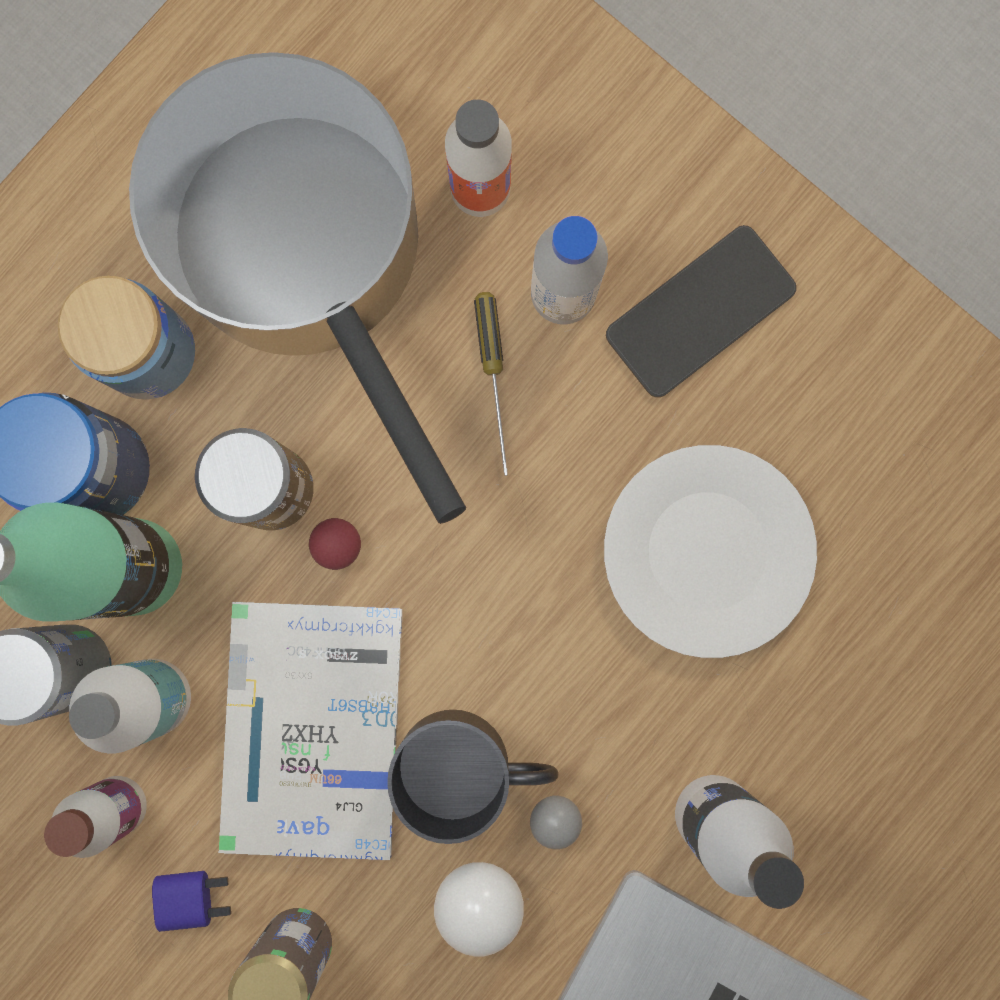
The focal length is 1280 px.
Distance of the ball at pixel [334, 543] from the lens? 961 mm
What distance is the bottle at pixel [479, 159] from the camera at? 902 mm
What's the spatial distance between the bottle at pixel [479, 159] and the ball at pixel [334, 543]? 300 mm
